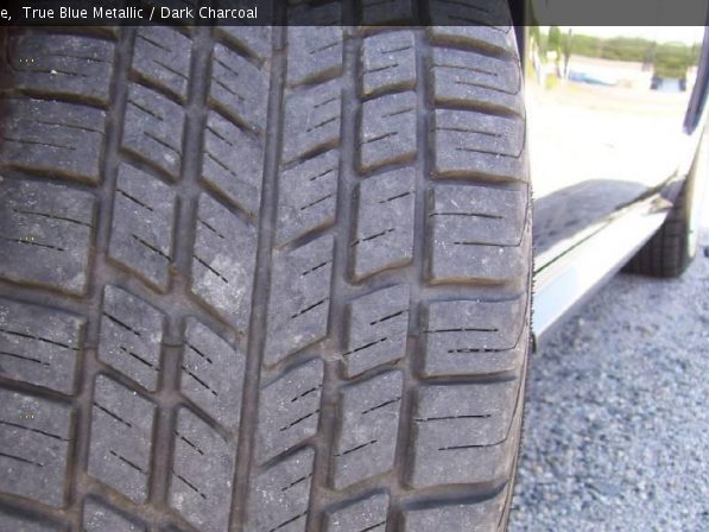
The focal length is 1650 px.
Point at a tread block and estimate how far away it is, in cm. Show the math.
Position in the image: (223, 261)
Endpoints: (207, 194), (238, 330)
Size in the image = √((238 - 207)² + (330 - 194)²) = 139 px
Real size ≈ 5.3 cm
Depth = focal length × real size / size in the image = 1650 × 5.3 / 139 = 62.9 cm
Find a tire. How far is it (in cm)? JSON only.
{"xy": [238, 360], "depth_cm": 63.1}
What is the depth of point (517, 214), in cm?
65.8
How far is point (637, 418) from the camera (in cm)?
115.8
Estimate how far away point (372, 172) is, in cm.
63.9
